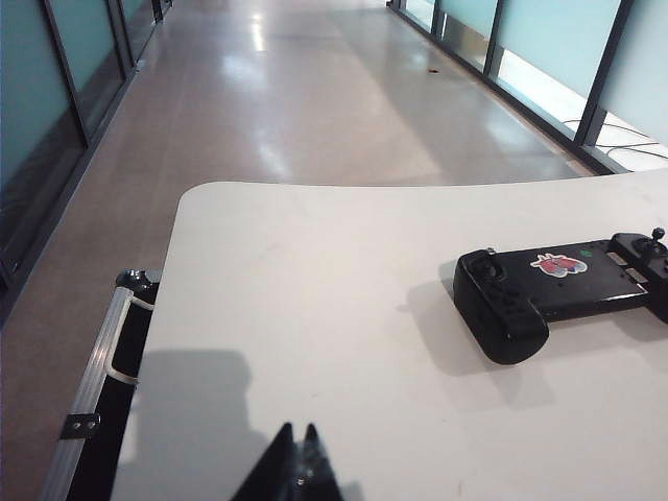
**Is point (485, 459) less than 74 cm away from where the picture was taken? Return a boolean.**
True

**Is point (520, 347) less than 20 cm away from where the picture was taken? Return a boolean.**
False

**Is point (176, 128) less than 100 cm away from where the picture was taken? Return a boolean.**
False

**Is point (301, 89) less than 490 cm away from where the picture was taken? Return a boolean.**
True

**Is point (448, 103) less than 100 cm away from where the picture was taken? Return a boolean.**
False

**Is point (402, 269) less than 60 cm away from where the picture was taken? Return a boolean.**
True

